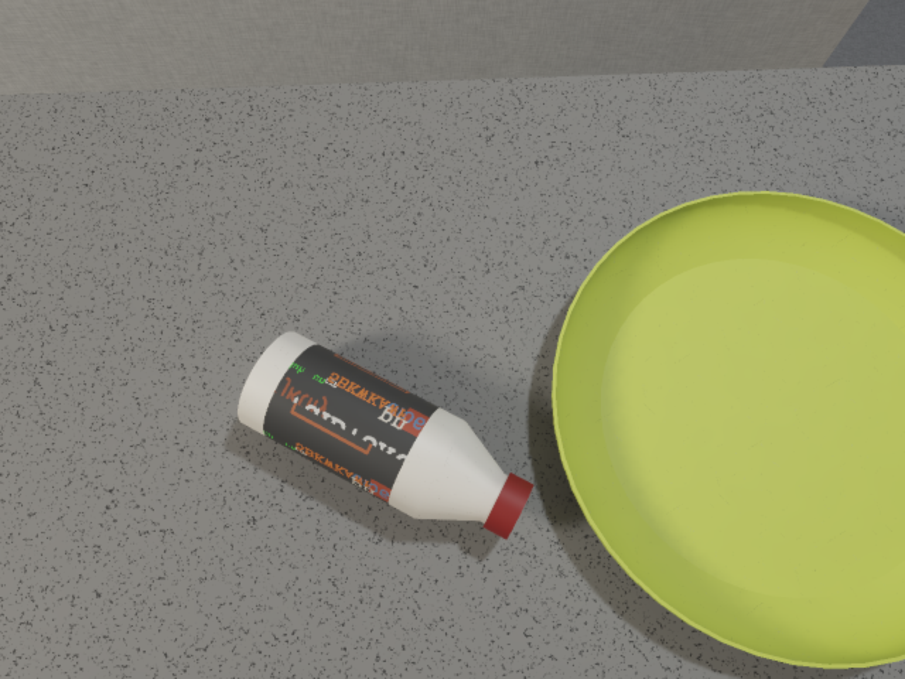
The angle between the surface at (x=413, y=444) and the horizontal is 1 degree.
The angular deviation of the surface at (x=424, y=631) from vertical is 90 degrees.
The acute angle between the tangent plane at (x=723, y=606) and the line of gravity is 63 degrees.
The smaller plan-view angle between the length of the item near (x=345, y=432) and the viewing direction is 63 degrees.
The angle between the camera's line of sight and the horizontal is 70 degrees.
